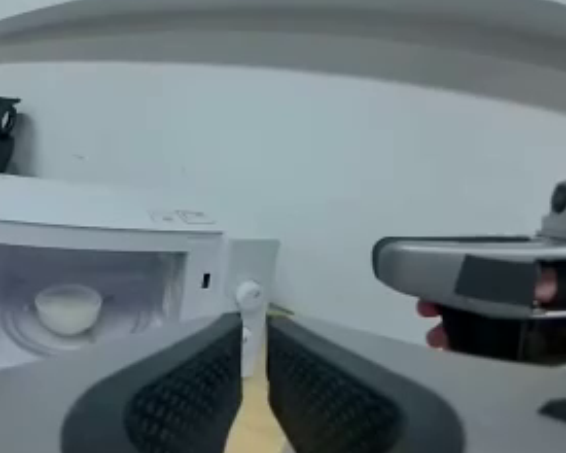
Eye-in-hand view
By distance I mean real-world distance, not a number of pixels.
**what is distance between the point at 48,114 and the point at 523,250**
143.3 cm.

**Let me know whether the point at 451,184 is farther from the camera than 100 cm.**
No.

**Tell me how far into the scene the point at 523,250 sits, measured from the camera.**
12.0 cm.

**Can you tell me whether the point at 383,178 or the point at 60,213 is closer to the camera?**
The point at 60,213.

